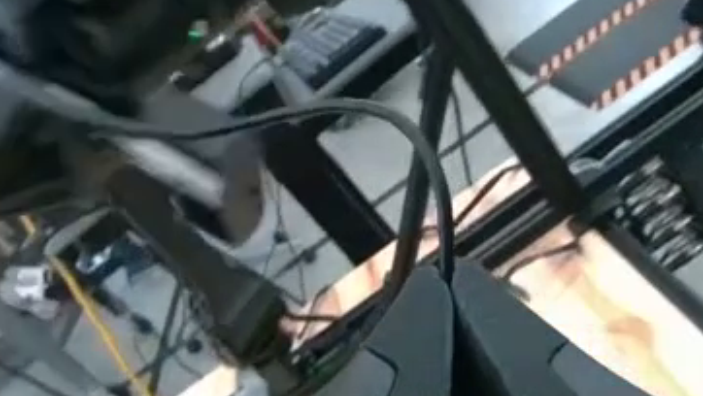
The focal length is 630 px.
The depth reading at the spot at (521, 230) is 66 cm.
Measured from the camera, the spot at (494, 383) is 7 cm away.
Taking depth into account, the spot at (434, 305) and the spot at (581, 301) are 52 cm apart.
